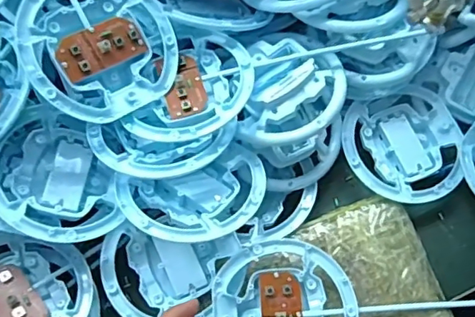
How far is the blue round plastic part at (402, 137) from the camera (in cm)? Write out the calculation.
Edges: (341, 138), (463, 138)
Real size ≈ 10.2 cm
Size in the image = 463 − 341 = 122 px
Focal length ≈ 530 px
Depth = focal length × real size / size in the image = 530 × 10.2 / 122 = 44.3 cm
